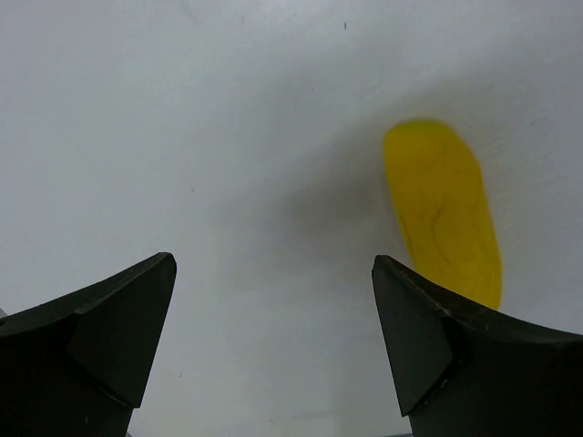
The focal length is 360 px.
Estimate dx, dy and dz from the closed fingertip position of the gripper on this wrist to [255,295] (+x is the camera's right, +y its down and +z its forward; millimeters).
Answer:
(-19, 43, 141)

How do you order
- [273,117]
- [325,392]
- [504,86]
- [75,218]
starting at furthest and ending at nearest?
[325,392], [75,218], [273,117], [504,86]

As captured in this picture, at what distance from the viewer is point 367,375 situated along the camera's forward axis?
0.304 m

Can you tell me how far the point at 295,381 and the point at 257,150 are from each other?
0.707ft

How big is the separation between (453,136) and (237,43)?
0.447 ft

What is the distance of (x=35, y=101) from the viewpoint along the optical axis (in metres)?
0.257

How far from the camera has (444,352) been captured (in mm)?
81

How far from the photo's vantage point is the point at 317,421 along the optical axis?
34.8 centimetres

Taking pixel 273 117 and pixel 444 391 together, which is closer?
pixel 444 391

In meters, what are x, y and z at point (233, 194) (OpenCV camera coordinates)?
(-0.037, -0.020, 0.254)

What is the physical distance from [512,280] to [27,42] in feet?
1.188

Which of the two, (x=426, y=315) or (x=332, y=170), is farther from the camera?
(x=332, y=170)

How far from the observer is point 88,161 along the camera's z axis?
26.9cm

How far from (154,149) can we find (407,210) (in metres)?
0.177

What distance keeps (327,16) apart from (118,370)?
0.634 feet

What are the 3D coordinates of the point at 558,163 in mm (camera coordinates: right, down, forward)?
(154, -33, 199)

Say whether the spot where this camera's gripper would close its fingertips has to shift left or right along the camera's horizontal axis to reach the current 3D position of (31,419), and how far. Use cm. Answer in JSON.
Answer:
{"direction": "left", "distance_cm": 4.6}

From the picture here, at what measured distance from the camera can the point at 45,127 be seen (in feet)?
0.870

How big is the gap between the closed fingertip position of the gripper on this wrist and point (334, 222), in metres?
0.105

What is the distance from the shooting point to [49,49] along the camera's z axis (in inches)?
9.33

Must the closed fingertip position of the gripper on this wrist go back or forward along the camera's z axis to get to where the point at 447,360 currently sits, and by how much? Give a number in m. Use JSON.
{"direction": "back", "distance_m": 0.069}

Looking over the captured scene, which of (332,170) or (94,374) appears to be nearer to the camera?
(94,374)

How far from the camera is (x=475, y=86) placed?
19.2 centimetres

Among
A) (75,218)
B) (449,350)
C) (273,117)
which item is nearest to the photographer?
(449,350)

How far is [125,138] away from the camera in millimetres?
253

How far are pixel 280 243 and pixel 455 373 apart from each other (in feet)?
0.628

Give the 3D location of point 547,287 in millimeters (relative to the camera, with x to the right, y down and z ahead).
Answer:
(172, 43, 233)
